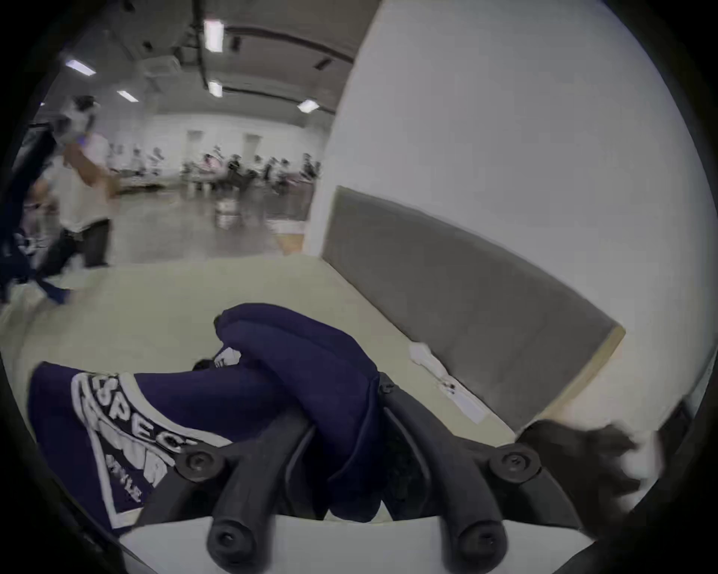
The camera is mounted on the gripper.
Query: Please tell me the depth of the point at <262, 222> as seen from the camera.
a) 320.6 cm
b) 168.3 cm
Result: a
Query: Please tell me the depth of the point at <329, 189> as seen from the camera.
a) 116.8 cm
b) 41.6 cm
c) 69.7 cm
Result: a
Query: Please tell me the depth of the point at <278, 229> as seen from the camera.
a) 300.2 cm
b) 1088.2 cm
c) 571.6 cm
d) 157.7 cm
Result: a
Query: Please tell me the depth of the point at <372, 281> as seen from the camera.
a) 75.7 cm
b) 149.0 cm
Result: a
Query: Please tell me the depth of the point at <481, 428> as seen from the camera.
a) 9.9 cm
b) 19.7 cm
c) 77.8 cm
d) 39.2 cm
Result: d
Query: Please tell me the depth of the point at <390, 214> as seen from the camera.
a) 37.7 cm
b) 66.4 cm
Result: b
